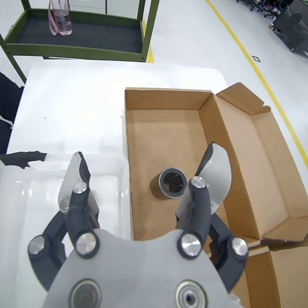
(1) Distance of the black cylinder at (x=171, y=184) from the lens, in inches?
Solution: 11.0
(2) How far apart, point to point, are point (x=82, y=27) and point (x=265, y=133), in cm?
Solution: 101.1
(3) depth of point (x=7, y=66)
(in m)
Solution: 0.973
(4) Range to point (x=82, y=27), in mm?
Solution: 688
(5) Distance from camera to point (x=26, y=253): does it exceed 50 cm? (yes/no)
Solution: no
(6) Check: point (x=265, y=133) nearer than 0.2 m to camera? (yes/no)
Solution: no
